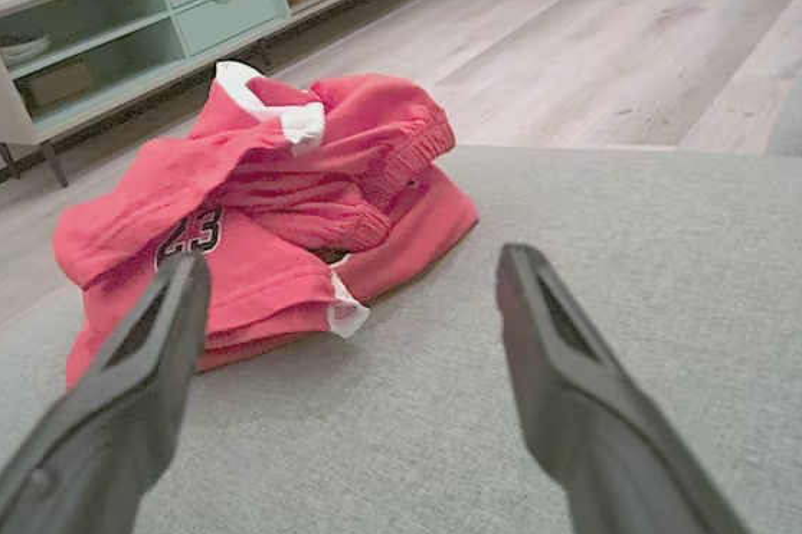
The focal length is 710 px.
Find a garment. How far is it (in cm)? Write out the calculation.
Pixel: (301, 177)
Edges: (56, 252), (432, 164)
Size in the image = √((432 - 56)² + (252 - 164)²) = 386 px
Physical size ≈ 18.8 cm
Distance = focal length × physical size / size in the image = 710 × 18.8 / 386 = 34.6 cm
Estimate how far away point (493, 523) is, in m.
0.22
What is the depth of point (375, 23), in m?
2.81
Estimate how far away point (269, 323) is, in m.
0.30
